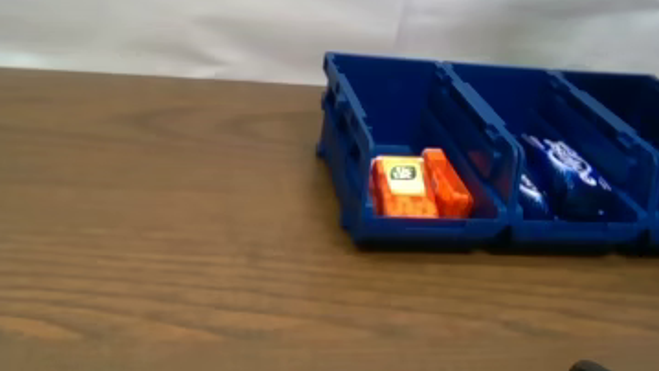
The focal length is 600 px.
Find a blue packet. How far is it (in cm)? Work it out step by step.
Location: (564, 175)
Edges: (546, 193), (582, 159)
Span in pixels = √((582 − 546)² + (193 − 159)²) = 50 px
Actual span ≈ 3.6 cm
Distance = focal length × actual span ÷ span in pixels = 600 × 3.6 ÷ 50 = 43.2 cm
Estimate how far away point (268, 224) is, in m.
0.41
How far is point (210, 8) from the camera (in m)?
0.57
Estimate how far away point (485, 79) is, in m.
0.51
